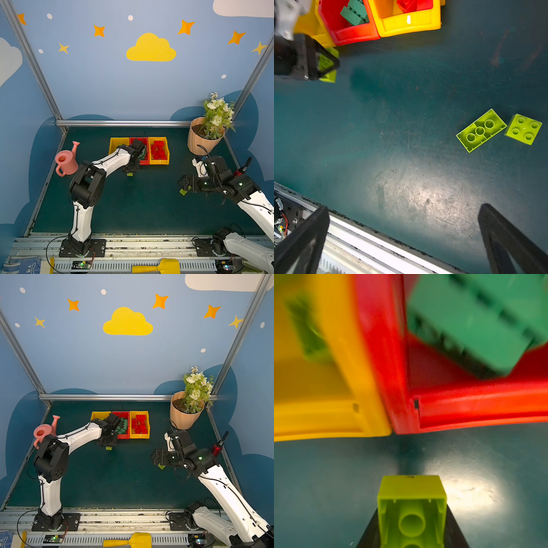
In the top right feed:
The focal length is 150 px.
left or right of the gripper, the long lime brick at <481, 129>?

Right.

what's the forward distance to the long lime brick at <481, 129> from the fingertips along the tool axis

6.2 in.

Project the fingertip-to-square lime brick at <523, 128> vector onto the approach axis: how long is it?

5.3 in.

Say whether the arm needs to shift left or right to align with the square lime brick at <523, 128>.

Right.

